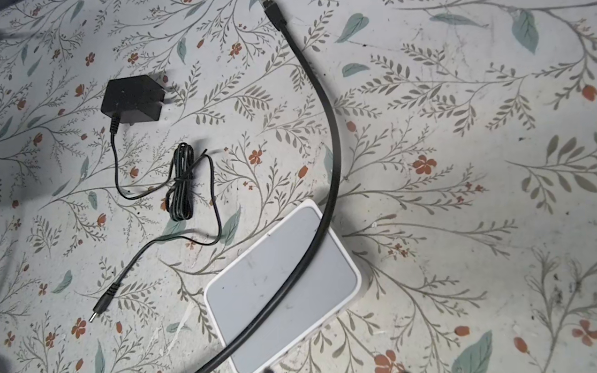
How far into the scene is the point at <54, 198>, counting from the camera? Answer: ~373 mm
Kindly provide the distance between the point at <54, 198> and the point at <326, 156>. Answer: ~309 mm
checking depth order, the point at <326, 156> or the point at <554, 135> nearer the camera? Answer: the point at <554, 135>
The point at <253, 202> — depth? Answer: ~264 mm
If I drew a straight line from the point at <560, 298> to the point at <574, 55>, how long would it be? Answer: ~147 mm
